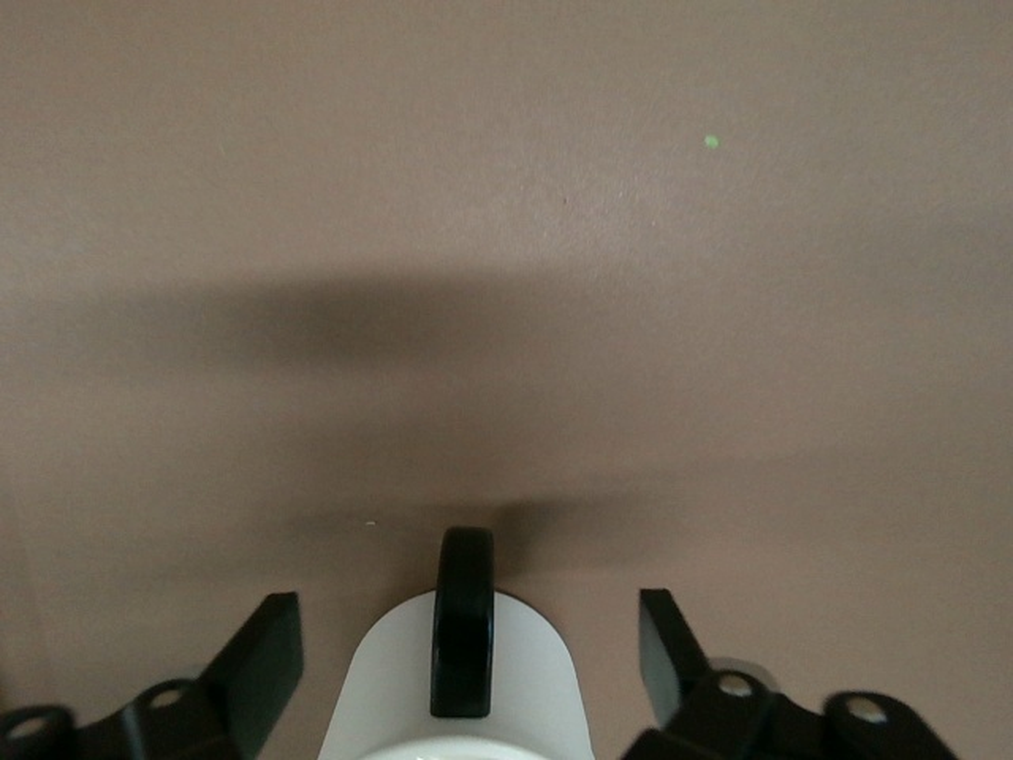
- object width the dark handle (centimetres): 1.6
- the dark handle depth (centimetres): 16.5
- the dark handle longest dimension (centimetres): 5.3
